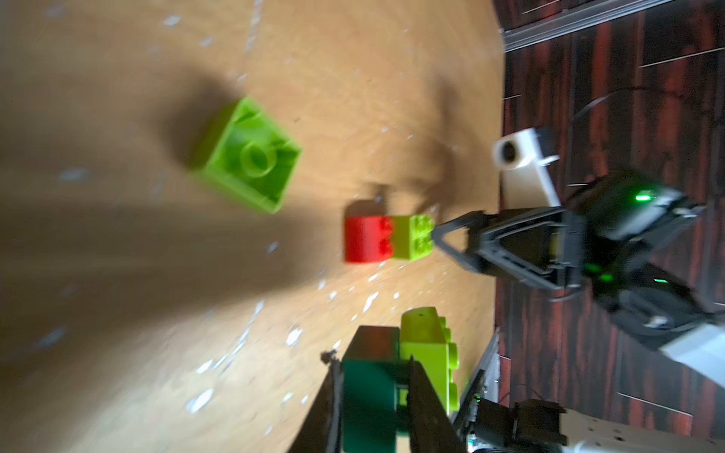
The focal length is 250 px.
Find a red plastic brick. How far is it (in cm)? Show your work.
Location: (368, 246)
Endpoints: (344, 239), (390, 239)
Size in the image = 390 − 344 = 46 px
Real size ≈ 3.4 cm
Distance from the camera = focal length × real size ÷ size in the image = 250 × 3.4 ÷ 46 = 18.5 cm
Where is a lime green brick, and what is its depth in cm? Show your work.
Location: (411, 239)
Endpoints: (412, 216), (413, 260)
Size in the image = √((413 − 412)² + (260 − 216)²) = 44 px
Real size ≈ 3.1 cm
Distance from the camera = focal length × real size ÷ size in the image = 250 × 3.1 ÷ 44 = 17.6 cm
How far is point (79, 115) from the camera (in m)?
0.081
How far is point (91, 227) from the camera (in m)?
0.084
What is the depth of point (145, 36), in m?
0.093
